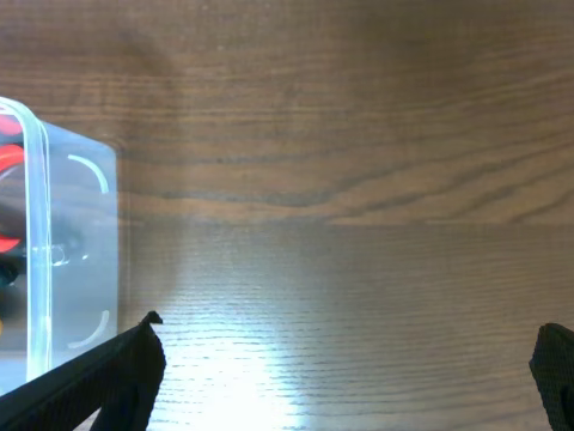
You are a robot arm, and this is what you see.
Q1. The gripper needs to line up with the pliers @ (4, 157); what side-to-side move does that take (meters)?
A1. 0.240 left

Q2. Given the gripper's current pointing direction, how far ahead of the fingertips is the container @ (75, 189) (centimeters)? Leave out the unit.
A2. 19.9

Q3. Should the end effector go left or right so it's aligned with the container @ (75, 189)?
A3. left

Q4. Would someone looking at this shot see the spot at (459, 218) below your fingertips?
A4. no

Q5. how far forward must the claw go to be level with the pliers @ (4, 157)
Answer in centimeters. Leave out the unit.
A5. 18.8

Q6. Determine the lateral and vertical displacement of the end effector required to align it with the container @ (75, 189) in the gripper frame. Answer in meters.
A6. 0.204 left, 0.033 down

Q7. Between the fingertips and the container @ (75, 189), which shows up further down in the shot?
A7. the fingertips

